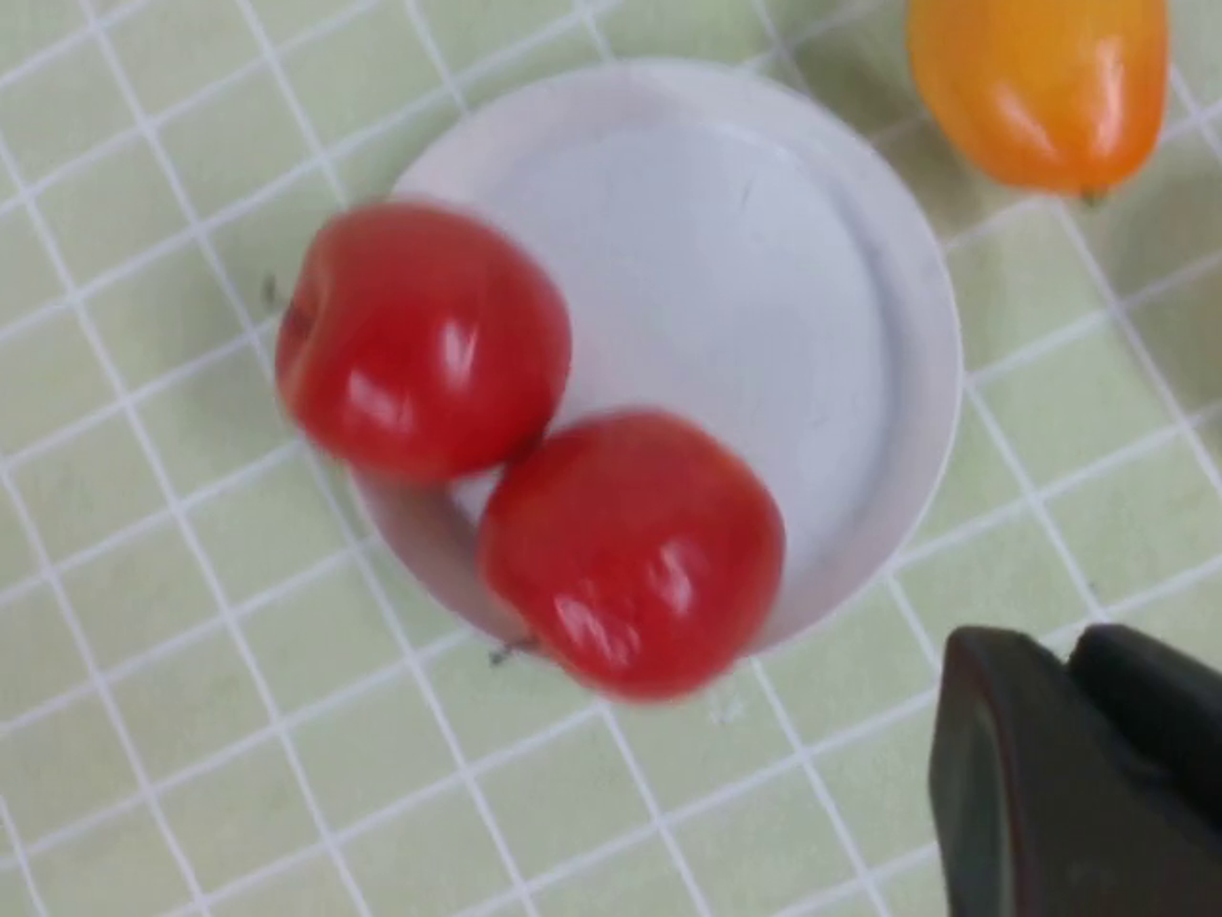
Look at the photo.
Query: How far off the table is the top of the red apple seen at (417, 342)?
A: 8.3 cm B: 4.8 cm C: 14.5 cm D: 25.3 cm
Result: A: 8.3 cm
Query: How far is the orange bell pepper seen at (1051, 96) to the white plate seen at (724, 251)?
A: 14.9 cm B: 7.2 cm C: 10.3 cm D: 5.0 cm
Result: C: 10.3 cm
